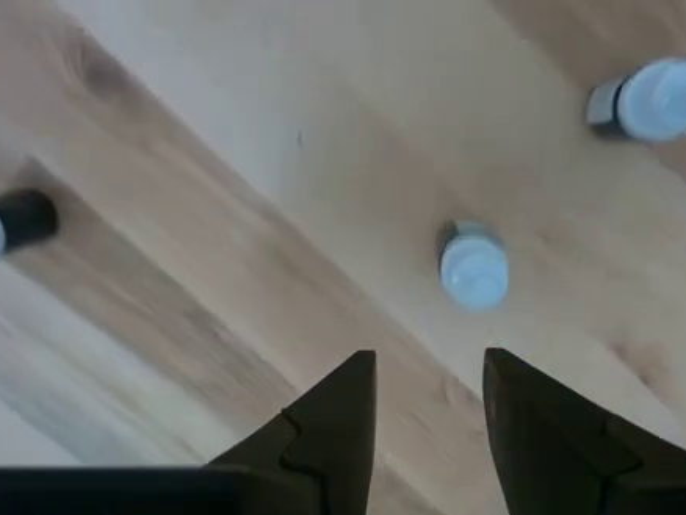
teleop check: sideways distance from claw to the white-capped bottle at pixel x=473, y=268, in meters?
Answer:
right by 0.011 meters
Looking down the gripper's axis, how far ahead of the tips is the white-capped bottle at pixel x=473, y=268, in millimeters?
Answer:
22 millimeters
